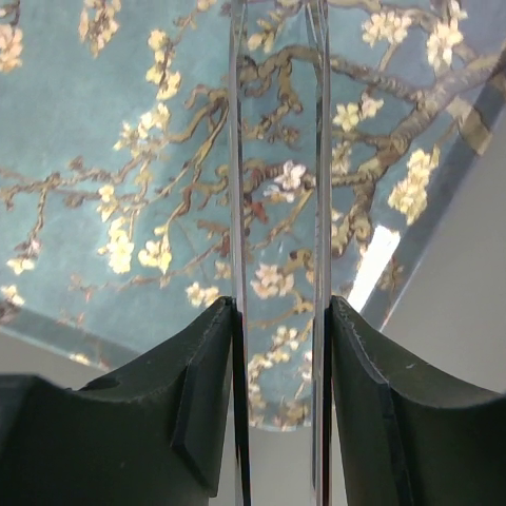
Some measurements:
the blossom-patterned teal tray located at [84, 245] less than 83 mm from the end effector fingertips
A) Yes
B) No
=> B)
